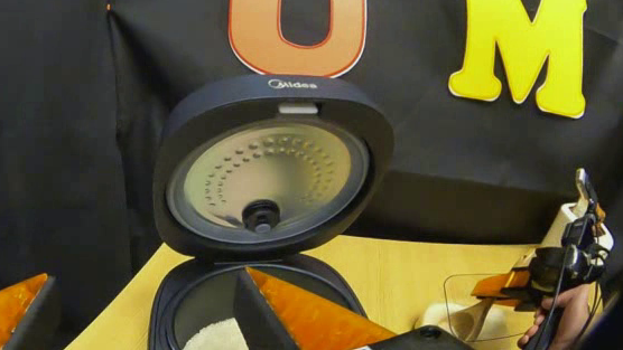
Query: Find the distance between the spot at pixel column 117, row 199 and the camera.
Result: 799 mm
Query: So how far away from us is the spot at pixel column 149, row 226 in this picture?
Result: 855 mm
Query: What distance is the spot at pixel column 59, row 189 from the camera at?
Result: 666 mm
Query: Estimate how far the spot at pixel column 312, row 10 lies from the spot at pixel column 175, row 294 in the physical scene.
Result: 596 mm
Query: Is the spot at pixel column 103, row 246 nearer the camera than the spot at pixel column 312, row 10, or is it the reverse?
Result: The spot at pixel column 312, row 10
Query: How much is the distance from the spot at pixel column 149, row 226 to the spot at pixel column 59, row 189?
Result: 267 mm
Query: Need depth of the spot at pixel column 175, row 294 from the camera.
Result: 329 mm
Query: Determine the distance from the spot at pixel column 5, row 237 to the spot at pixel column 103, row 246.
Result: 272 mm
